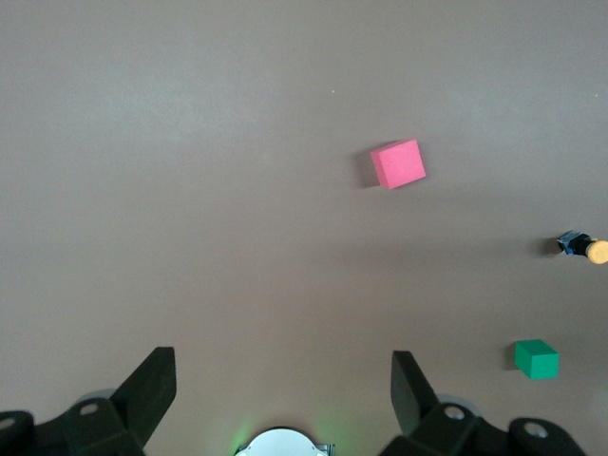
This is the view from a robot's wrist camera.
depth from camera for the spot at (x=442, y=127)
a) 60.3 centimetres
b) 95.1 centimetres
a) 60.3 centimetres
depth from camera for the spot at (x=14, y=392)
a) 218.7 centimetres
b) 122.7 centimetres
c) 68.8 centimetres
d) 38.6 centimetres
c) 68.8 centimetres
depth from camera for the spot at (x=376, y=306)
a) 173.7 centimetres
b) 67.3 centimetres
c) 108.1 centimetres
b) 67.3 centimetres
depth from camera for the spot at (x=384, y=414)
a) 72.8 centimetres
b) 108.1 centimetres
a) 72.8 centimetres
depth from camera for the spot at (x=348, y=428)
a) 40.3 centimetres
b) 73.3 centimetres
b) 73.3 centimetres
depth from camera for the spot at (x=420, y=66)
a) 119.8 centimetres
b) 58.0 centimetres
b) 58.0 centimetres
